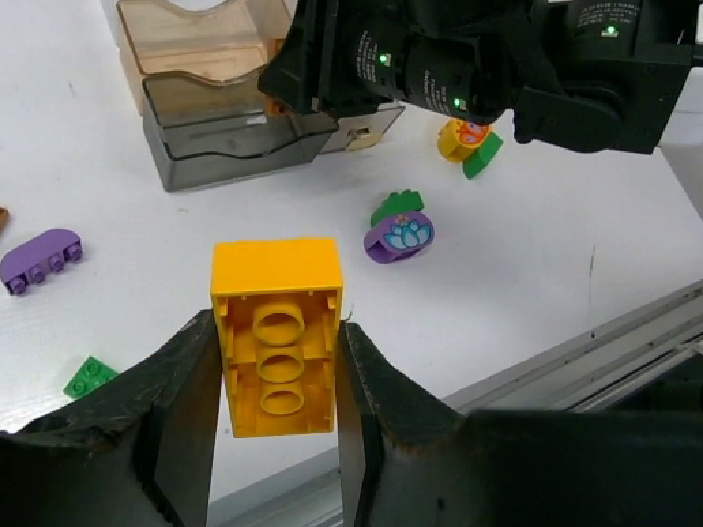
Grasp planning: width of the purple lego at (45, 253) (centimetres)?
2.9 cm
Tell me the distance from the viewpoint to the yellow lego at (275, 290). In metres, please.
0.127 m
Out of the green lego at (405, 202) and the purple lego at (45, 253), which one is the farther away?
The green lego
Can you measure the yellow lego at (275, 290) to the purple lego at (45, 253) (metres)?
0.328 m
